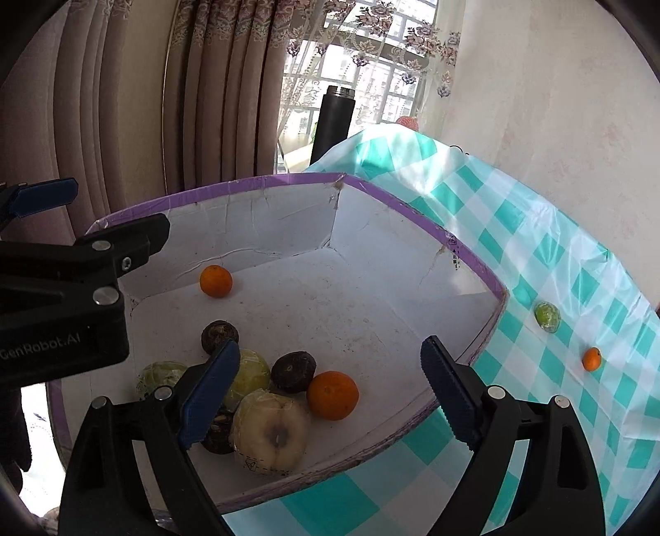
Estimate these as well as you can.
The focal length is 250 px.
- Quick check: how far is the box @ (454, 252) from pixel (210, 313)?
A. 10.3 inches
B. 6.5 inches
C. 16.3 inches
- A
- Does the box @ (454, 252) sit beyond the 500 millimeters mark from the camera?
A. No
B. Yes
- A
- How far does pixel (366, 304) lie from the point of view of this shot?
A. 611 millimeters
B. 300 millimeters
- B
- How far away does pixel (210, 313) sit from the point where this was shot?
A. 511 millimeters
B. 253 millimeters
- B
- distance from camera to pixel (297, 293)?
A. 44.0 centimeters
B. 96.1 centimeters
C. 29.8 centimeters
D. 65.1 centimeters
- C
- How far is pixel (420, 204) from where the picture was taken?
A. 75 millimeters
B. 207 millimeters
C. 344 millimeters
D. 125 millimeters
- C
